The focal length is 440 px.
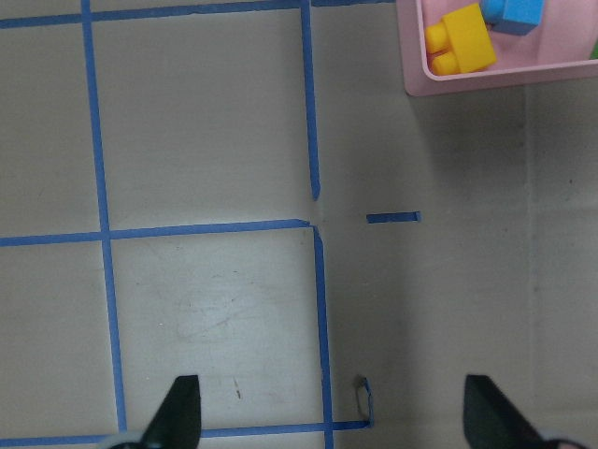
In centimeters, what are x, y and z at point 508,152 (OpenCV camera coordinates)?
(22.1, -7.7, 47.7)

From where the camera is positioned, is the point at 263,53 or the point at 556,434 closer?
the point at 263,53

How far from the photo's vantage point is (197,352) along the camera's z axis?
0.511 m

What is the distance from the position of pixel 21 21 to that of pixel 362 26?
363mm

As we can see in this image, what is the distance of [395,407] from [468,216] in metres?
0.242

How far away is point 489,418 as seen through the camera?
12.0 cm

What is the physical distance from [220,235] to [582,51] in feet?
1.435

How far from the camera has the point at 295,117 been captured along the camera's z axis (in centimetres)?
47.7

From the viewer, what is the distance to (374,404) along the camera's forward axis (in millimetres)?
522

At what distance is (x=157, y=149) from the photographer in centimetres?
48.2

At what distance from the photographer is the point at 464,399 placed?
13.7 centimetres

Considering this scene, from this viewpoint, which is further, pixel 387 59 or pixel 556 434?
pixel 556 434

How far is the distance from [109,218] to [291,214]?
205 mm

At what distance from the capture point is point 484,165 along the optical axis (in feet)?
1.571

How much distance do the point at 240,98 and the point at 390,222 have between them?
0.213m

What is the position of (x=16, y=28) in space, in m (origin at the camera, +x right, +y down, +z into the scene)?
(-0.310, -0.208, 0.464)

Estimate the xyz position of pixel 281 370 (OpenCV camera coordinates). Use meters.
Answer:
(-0.029, 0.174, 0.514)

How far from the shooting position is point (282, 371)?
1.689 feet

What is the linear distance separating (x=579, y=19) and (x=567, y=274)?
27.7cm

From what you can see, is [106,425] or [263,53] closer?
[263,53]

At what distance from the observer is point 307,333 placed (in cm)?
50.8
